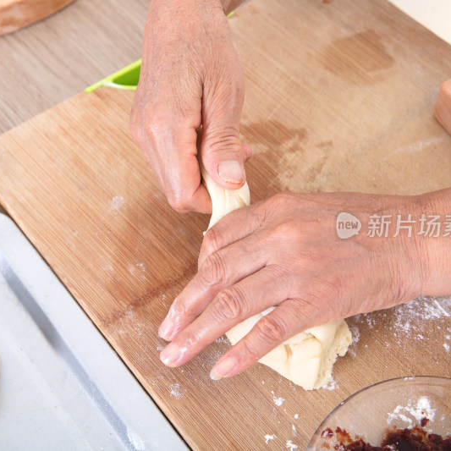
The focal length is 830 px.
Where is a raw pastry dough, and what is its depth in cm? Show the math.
Position in the image: (306, 343)
Edges: (201, 169), (323, 386)
Size in pixels = √((323 - 201)² + (386 - 169)²) = 249 px
True size ≈ 15.5 cm
Depth = focal length × true size / size in pixels = 830 × 15.5 / 249 = 51.7 cm
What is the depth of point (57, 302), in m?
0.562
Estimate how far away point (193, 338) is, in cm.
50.0
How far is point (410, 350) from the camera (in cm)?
53.6
